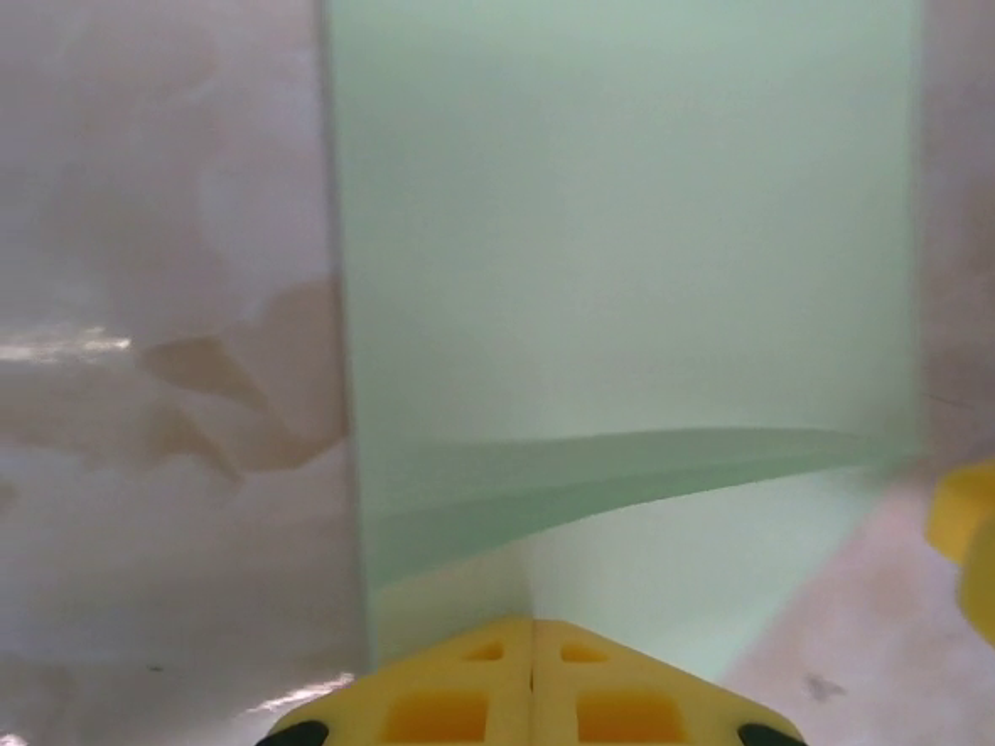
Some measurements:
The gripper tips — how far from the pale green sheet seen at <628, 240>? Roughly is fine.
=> roughly 7 cm
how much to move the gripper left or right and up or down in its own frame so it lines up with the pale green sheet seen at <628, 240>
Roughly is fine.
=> 2 cm to the right, then 5 cm up
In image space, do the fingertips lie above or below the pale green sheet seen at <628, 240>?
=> below
